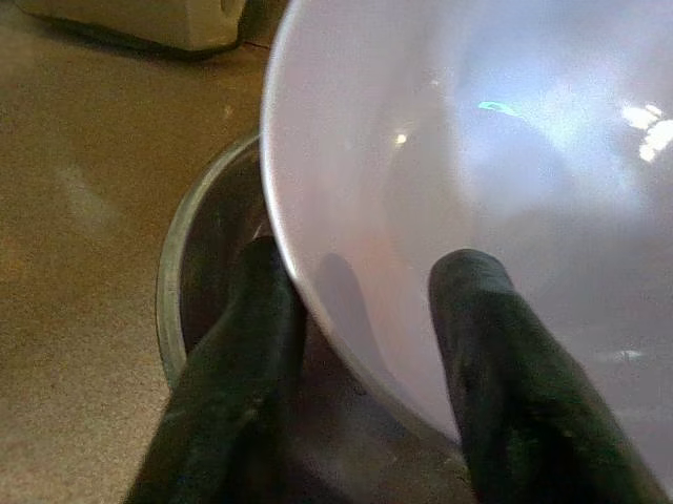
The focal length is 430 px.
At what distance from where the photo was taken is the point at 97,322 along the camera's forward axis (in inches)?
5.41

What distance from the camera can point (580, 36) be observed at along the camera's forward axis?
131 mm

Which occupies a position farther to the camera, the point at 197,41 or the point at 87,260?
the point at 197,41

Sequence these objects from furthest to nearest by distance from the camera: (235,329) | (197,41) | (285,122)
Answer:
(197,41), (285,122), (235,329)

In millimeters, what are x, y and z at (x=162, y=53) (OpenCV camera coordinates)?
(-90, -100, 212)

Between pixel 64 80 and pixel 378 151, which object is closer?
pixel 378 151

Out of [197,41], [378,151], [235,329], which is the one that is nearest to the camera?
[235,329]

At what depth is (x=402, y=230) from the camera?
131 millimetres

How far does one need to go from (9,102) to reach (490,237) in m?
0.22

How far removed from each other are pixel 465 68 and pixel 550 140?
0.125 ft

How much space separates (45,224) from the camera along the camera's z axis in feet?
0.52

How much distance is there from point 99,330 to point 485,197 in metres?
0.13

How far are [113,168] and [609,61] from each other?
18.9 centimetres

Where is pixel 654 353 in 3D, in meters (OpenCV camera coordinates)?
(0.095, 0.031, 0.127)

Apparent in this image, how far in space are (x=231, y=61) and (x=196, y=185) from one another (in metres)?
0.13

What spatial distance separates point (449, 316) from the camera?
0.08 m

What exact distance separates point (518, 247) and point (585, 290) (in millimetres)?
26

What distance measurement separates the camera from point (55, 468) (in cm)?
11.2

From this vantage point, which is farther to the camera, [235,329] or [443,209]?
[443,209]

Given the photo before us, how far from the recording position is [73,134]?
0.615 ft

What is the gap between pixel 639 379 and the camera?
12.2cm

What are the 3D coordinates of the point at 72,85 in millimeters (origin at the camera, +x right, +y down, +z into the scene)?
(-132, -82, 207)

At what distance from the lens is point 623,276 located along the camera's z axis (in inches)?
5.42
